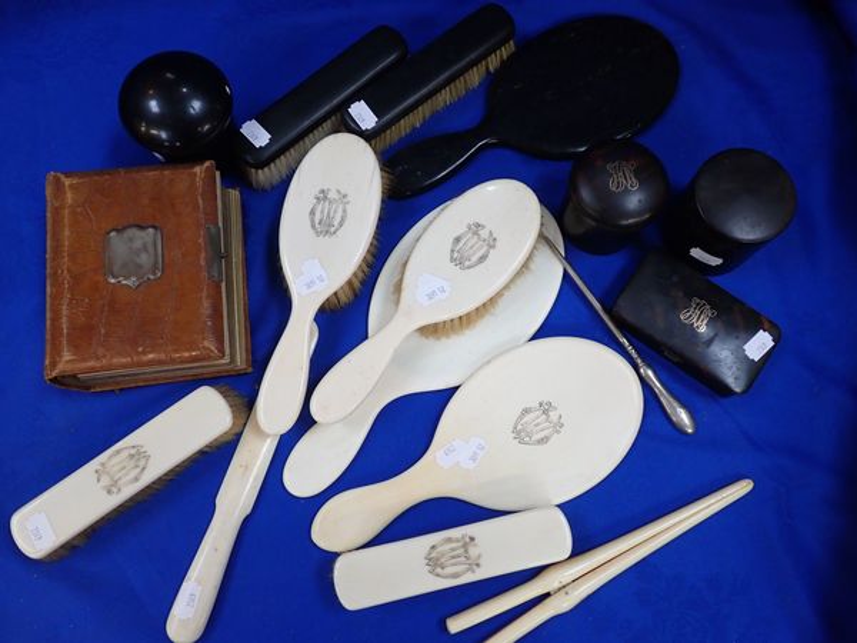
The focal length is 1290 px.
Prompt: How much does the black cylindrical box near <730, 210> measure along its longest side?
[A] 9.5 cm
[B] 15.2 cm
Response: [A]

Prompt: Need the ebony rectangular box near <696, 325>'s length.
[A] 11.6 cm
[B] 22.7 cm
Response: [A]

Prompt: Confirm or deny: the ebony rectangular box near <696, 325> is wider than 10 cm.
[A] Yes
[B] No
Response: [B]

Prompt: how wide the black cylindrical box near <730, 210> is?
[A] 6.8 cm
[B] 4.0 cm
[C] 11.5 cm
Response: [A]

